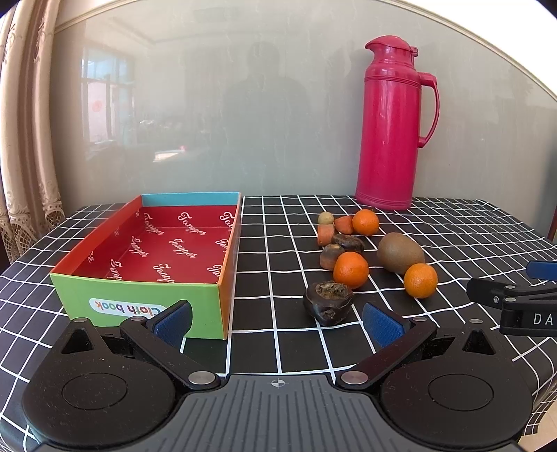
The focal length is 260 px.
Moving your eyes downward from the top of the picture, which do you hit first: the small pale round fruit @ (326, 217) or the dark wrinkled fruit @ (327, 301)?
the small pale round fruit
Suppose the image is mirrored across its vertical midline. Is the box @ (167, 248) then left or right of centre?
right
